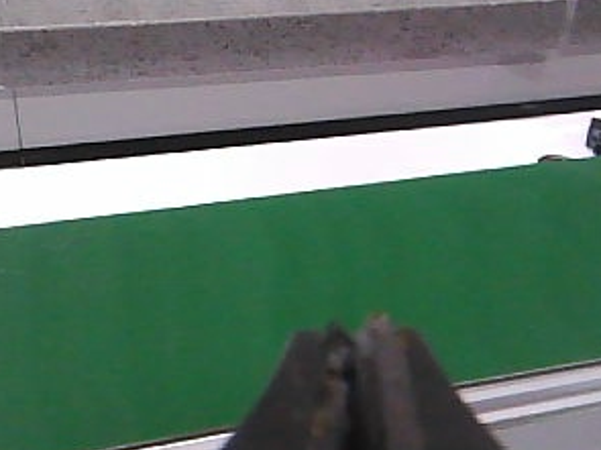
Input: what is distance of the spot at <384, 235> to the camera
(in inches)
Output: approx. 18.6 inches
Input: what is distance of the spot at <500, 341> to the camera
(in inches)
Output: approx. 16.1 inches
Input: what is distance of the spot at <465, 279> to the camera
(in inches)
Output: approx. 17.4 inches
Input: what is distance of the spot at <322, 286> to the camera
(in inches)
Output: approx. 17.3 inches
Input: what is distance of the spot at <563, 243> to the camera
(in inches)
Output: approx. 18.4 inches
